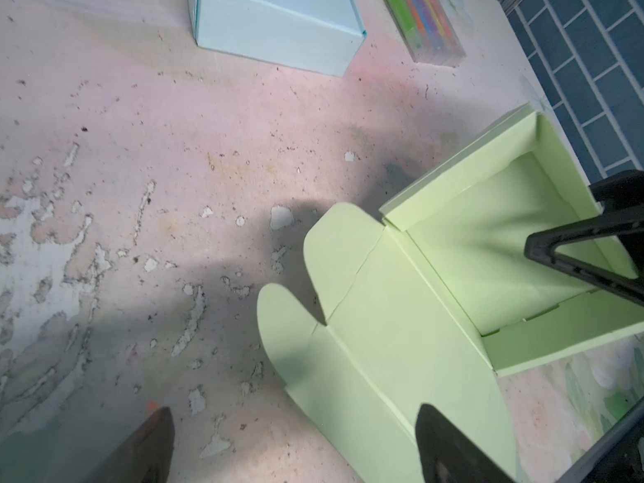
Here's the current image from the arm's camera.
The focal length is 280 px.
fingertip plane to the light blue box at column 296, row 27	233 mm
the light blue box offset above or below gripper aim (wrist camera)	Up: 146 mm
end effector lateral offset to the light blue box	Right: 7 mm
